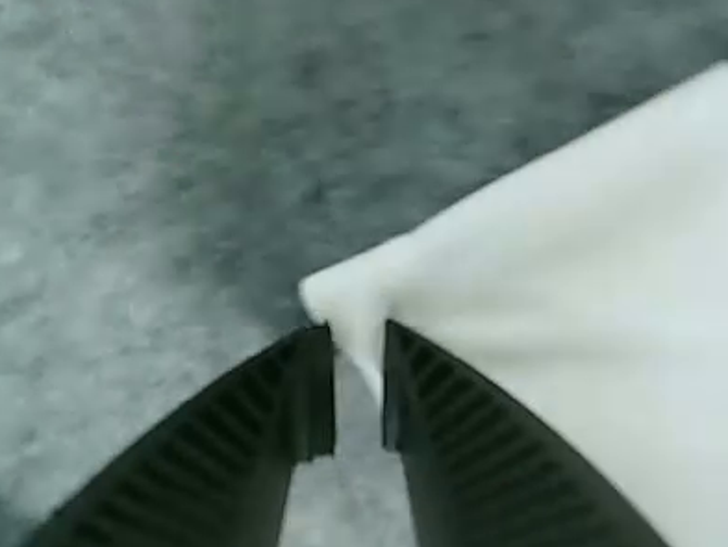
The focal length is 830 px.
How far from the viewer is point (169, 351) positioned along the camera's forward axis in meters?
0.131

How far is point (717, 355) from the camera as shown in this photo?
0.118m

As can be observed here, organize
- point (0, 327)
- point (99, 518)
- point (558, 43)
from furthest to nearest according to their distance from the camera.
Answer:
point (0, 327), point (558, 43), point (99, 518)

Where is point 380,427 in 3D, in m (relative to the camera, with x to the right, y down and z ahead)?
(0.003, 0.024, 0.132)

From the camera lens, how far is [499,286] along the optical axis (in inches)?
4.68

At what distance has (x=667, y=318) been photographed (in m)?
0.117

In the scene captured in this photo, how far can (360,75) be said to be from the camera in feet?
0.376

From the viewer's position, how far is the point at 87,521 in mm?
90

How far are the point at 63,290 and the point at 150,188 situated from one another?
0.071 feet

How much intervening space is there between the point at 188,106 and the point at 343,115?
0.88 inches

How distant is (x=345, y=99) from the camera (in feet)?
0.380

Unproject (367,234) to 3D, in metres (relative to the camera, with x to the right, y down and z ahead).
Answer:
(0.001, -0.006, 0.122)

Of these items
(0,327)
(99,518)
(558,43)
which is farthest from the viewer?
(0,327)

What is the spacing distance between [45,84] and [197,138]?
2.3cm

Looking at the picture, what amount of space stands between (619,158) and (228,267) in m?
0.059

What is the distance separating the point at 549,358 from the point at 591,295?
0.011 meters

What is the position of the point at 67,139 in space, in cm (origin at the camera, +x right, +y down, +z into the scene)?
(-4.3, -1.9, 12.1)

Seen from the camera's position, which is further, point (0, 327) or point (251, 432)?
point (0, 327)

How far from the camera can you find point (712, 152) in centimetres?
11.4

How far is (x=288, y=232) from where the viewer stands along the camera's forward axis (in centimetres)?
12.3

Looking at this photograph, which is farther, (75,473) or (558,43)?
(75,473)

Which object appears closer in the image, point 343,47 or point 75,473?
point 343,47

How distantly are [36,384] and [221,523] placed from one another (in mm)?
56
